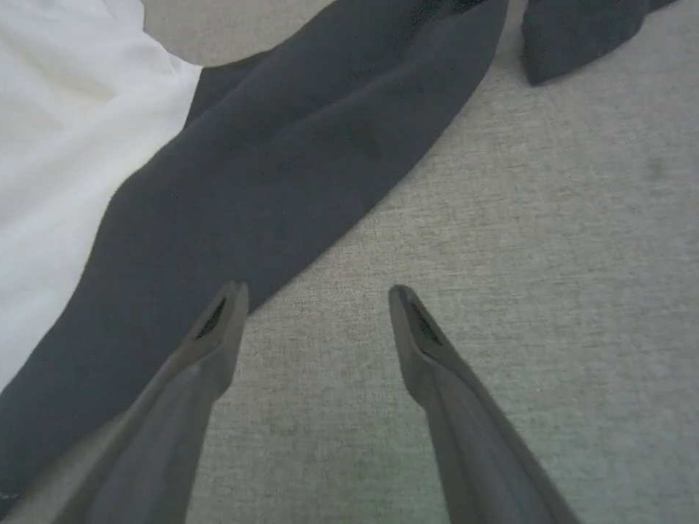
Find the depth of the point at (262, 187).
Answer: 15.2 centimeters
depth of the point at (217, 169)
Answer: 15.0 centimeters
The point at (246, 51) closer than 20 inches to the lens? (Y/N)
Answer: Y
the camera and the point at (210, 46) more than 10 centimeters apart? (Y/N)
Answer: Y
